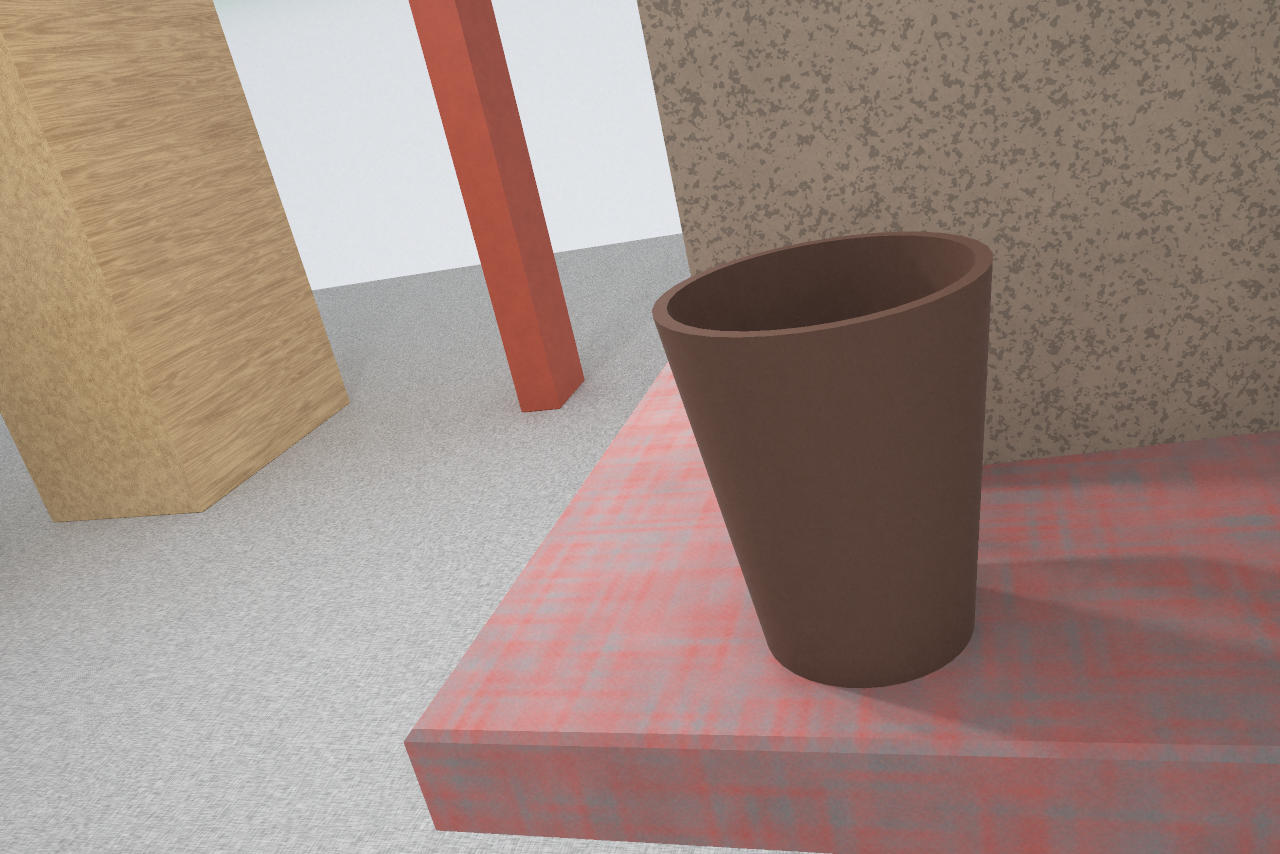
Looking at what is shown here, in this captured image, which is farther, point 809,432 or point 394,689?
point 394,689

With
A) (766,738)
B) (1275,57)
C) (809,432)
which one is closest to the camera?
(809,432)

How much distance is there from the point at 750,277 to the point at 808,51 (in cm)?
6.5

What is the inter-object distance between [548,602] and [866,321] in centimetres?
13.1

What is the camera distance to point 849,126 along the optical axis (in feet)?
0.819

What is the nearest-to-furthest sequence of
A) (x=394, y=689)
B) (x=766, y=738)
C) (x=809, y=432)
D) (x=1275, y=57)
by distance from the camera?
(x=809, y=432) → (x=766, y=738) → (x=1275, y=57) → (x=394, y=689)

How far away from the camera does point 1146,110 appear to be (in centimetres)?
23.8

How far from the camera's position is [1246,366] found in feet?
0.847

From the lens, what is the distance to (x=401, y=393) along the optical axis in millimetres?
3470

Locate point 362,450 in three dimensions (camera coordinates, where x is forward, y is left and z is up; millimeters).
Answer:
(3005, 837, -71)

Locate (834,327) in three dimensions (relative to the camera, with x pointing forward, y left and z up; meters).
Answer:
(0.164, -0.032, 0.016)

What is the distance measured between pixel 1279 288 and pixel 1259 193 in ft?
0.083

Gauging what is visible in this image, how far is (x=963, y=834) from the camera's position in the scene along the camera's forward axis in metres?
0.190

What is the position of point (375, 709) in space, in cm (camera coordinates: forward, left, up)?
(173.6, 46.1, -49.2)

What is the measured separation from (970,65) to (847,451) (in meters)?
0.120

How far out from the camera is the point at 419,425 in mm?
3109

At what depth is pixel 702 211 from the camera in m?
0.264

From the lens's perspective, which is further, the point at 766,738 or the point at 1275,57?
the point at 1275,57

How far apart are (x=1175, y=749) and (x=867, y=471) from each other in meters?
0.071

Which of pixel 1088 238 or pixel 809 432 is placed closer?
pixel 809 432

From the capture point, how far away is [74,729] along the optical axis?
1.885 metres

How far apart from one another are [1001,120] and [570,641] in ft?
0.541

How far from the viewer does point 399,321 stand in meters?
4.527
